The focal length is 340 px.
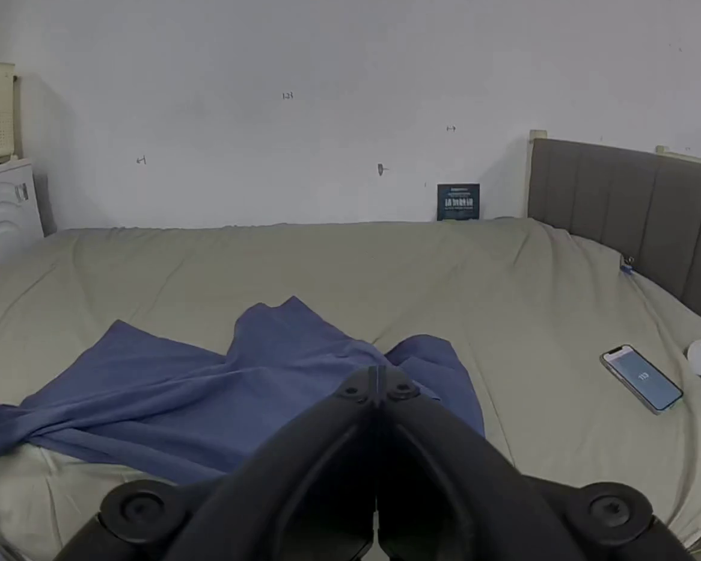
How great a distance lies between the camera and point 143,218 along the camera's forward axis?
4.235ft

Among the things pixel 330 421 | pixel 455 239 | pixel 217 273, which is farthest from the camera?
pixel 455 239

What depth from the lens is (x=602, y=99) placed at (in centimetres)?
106.8

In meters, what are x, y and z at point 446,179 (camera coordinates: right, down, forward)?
(0.373, -0.387, 1.240)

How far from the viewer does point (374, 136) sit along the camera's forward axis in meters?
1.173

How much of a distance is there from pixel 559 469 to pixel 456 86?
4.042 feet

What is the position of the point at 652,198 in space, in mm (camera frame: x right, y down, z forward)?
(669, -154, 541)

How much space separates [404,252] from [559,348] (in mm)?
500

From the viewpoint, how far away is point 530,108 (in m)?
1.108

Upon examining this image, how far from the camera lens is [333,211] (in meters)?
1.291

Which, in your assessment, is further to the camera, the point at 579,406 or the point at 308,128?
the point at 308,128

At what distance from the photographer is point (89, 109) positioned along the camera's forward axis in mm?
1086

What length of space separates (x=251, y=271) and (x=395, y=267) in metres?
0.353

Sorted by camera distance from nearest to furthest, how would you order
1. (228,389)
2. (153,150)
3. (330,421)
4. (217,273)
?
1. (330,421)
2. (228,389)
3. (217,273)
4. (153,150)

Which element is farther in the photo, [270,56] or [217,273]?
[270,56]

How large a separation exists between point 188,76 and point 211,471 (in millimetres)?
1309

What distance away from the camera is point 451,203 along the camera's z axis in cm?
127.9

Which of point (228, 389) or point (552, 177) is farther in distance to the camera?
point (552, 177)

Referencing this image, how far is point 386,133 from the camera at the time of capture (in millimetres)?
1168

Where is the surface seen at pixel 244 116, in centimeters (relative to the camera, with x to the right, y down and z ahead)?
(-40.8, -59.4, 113.3)

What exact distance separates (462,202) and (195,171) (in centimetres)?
107.1

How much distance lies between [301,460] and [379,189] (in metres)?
1.253

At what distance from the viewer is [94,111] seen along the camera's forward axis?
1091mm
